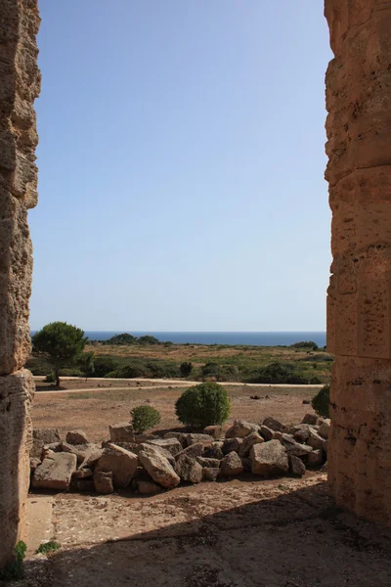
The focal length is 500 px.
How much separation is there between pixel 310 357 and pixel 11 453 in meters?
42.6

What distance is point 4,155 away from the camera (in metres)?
4.65

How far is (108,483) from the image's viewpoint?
24.4ft

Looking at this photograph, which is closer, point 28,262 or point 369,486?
point 28,262

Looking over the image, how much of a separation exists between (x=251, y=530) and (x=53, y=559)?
2.30 meters

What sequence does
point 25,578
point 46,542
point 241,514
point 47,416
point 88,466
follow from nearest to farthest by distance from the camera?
point 25,578 → point 46,542 → point 241,514 → point 88,466 → point 47,416

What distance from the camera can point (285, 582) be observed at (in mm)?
4770

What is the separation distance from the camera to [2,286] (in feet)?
15.1

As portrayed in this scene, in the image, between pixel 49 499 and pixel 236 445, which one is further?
pixel 236 445

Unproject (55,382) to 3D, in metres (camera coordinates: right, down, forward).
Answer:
(-7.76, 4.89, 27.77)

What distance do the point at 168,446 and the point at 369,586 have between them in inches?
179

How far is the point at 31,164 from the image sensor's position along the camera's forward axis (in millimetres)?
5148

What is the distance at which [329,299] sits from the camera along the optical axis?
7.01m

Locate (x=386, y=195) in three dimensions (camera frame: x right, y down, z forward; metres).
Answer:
(2.37, -1.22, 6.23)

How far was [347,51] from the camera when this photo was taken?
22.2ft

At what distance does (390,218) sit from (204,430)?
787 centimetres

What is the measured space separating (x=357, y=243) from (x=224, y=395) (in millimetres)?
8642

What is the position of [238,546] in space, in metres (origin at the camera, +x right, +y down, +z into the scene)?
(0.48, 2.79, 5.55)

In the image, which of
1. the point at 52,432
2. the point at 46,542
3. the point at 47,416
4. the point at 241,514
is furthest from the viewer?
the point at 47,416

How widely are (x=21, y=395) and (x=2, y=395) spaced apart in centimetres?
27

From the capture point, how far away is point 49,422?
587 inches

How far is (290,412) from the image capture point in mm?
16922
